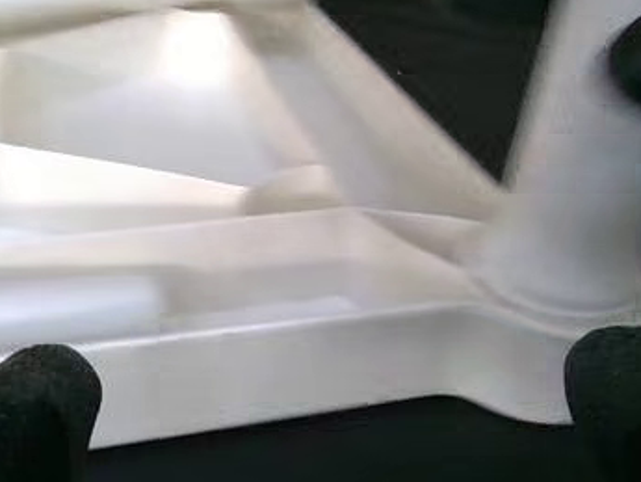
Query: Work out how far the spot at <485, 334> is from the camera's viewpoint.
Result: ~207 mm
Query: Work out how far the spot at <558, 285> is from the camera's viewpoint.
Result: ~201 mm
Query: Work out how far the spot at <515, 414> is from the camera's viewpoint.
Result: ~212 mm
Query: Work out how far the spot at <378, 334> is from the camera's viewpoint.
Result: ~196 mm
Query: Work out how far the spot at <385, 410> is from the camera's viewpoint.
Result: ~214 mm
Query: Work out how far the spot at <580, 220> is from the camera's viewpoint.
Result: ~193 mm
